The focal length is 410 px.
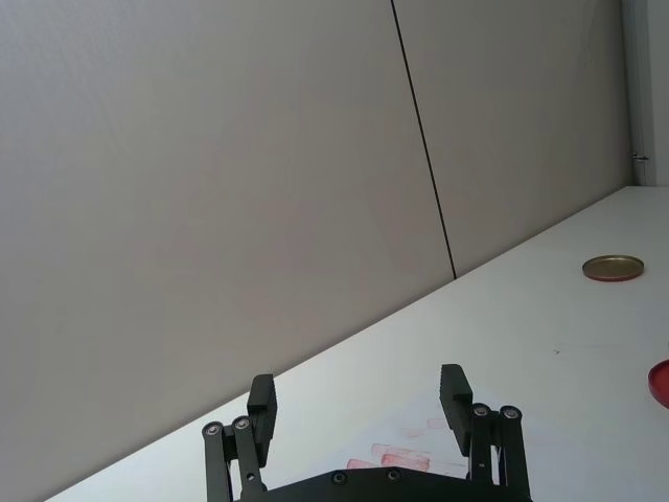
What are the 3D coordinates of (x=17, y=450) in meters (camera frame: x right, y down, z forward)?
(-0.297, 0.191, 0.381)

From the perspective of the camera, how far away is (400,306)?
56.4cm

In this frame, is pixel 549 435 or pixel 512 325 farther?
pixel 512 325

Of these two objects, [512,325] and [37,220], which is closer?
[37,220]

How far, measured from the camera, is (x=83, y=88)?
1.218 feet

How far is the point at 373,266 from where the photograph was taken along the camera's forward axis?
21.07 inches

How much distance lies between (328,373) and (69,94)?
375mm

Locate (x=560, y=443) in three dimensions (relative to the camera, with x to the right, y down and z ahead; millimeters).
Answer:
(167, 148, 303)

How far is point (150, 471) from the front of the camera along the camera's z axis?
38.8 cm

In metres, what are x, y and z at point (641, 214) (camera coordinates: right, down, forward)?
(0.476, -0.047, 0.637)

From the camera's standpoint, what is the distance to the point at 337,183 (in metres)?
0.498

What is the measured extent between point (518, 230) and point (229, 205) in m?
0.454

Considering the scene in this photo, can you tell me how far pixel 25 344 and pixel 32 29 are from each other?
0.914 feet

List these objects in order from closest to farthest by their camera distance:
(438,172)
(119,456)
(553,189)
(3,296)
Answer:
1. (3,296)
2. (119,456)
3. (438,172)
4. (553,189)

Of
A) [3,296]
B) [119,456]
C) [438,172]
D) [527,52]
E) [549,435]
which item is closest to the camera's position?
[549,435]

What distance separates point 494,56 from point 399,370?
0.456 meters

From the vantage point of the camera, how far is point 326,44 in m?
0.471

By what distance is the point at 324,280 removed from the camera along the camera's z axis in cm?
50.6

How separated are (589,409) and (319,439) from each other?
226mm

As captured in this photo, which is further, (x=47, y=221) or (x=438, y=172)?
(x=438, y=172)

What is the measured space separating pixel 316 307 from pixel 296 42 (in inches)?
12.07

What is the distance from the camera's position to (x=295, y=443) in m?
0.370

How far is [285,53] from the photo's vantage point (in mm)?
451
